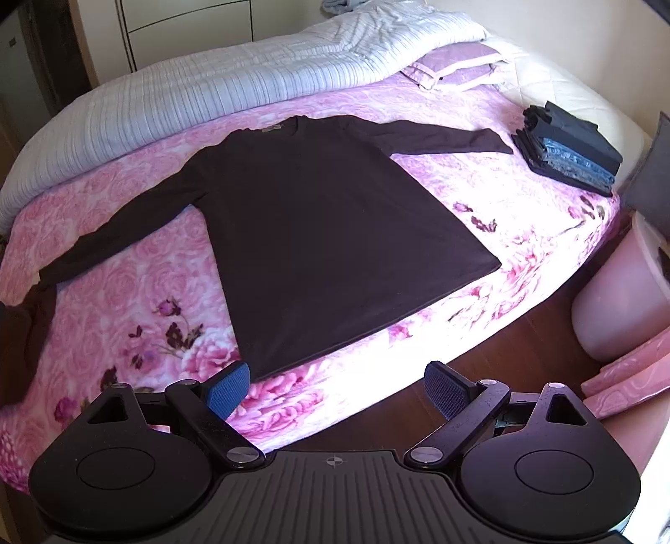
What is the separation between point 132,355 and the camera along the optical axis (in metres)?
0.417

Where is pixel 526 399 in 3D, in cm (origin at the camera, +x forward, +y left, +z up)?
(7.8, -6.0, -3.3)

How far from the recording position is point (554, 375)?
3.183ft

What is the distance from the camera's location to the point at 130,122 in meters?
0.663

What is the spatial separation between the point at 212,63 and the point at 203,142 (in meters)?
0.416

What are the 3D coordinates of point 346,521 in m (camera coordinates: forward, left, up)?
(0.040, -0.002, -0.037)

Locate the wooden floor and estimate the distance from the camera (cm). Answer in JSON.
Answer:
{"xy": [482, 356], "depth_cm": 100.8}

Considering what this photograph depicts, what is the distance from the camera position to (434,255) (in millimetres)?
561

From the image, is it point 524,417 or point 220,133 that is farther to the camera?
point 220,133

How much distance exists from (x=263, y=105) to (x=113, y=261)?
658mm

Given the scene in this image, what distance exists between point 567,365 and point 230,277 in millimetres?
1283

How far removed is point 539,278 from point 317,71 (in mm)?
899

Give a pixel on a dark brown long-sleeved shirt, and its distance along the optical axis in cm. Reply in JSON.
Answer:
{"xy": [327, 234], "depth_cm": 57.4}

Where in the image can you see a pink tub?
(620, 301)

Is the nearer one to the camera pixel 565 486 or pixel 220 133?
pixel 565 486

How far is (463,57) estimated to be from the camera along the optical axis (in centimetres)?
87.0

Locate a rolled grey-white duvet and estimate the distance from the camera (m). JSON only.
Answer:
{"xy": [210, 92], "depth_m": 0.738}

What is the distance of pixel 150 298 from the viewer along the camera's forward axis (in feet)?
1.571

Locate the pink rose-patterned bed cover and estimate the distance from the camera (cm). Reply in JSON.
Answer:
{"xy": [126, 268], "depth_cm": 51.2}

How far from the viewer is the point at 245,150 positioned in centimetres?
70.6

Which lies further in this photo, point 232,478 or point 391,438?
point 391,438

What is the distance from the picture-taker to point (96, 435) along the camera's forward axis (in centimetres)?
5.3
